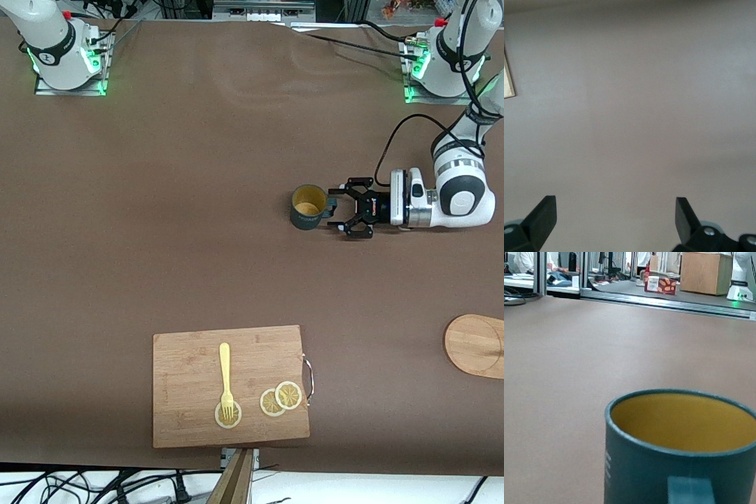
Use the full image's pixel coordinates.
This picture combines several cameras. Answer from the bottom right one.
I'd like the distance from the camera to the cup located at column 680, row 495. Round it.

About 5 inches from the camera.

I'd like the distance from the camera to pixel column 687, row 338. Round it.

About 36 inches from the camera.

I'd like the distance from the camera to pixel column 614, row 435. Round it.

About 6 inches from the camera.

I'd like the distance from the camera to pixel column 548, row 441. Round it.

About 13 inches from the camera.

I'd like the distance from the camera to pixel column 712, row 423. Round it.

About 8 inches from the camera.

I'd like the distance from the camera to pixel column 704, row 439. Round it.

About 8 inches from the camera.

